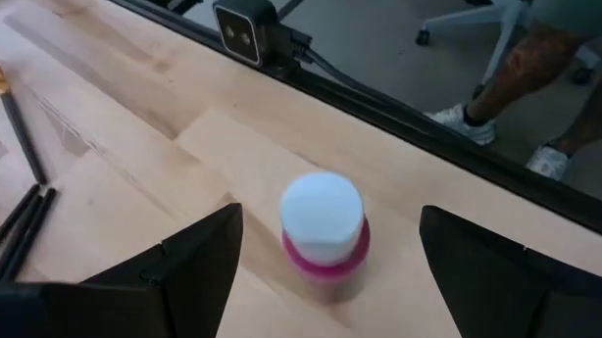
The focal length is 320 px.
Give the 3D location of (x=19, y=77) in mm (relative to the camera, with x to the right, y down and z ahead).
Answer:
(-289, -93, 326)

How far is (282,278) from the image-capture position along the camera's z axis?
0.190 meters

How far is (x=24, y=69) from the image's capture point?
0.333 meters

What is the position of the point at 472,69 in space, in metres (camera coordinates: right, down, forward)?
(0.686, -0.401, 1.257)

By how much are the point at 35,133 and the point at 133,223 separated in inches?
5.87

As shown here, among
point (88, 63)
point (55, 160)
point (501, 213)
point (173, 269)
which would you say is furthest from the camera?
point (88, 63)

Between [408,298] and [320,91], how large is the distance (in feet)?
0.546

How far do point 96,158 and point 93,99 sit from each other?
73 mm

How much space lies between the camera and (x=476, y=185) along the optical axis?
0.205 m

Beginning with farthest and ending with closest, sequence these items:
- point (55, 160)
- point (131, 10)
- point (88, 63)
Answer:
point (131, 10) → point (88, 63) → point (55, 160)

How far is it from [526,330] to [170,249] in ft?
0.255

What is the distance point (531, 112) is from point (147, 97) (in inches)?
50.22

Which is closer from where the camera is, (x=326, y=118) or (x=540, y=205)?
(x=540, y=205)

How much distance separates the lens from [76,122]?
0.281 meters

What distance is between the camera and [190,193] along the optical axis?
22.9 cm

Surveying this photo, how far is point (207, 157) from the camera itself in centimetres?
24.4

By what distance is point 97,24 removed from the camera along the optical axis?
361 millimetres

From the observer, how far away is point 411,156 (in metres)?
0.223

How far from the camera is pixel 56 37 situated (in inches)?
14.06

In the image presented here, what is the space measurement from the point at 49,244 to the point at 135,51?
0.203 m

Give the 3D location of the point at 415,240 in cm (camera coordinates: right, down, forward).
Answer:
(7.0, 4.4, 19.2)

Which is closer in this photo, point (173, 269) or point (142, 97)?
point (173, 269)

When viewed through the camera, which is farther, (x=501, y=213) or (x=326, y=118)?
(x=326, y=118)
